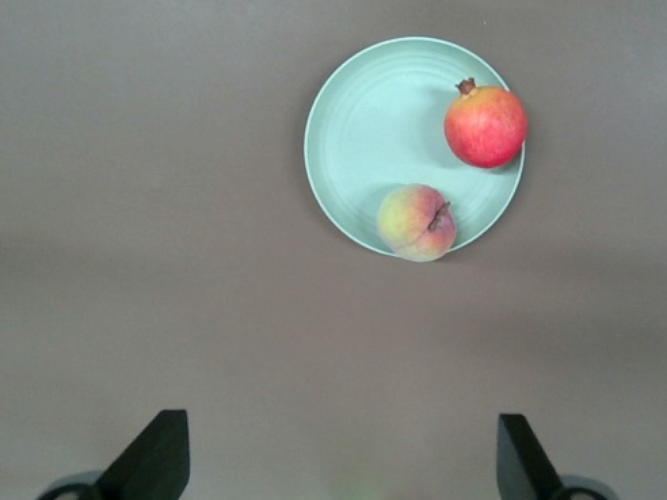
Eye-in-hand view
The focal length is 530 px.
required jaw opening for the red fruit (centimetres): 7.9
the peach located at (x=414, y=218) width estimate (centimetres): 8.0
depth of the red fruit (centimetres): 47.6
